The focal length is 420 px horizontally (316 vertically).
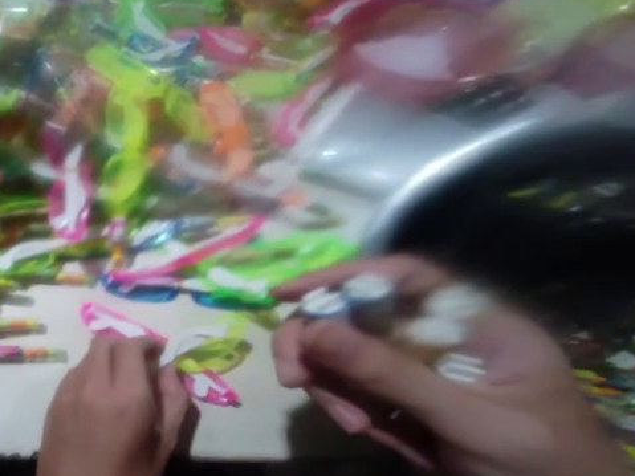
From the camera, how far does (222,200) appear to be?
356 mm

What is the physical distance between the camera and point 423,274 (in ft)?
0.59

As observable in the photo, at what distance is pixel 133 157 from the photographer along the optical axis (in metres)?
0.30

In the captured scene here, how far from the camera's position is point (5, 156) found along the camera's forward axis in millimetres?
239

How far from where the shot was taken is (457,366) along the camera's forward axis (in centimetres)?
17.4

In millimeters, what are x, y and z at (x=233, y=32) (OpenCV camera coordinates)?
(-86, -292, 498)

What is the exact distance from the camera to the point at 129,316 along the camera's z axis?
0.29m

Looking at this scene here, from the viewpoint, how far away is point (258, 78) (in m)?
0.48

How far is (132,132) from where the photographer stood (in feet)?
0.97

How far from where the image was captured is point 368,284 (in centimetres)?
16.8

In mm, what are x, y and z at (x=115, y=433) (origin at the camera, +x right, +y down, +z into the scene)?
(-89, 131, 186)
